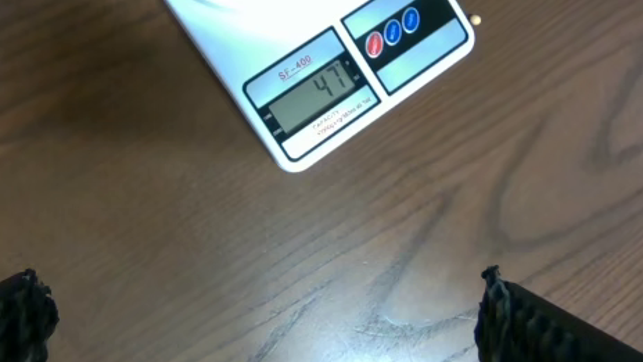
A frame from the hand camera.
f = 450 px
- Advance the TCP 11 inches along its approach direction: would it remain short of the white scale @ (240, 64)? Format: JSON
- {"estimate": false}
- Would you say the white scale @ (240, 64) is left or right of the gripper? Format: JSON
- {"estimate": "left"}
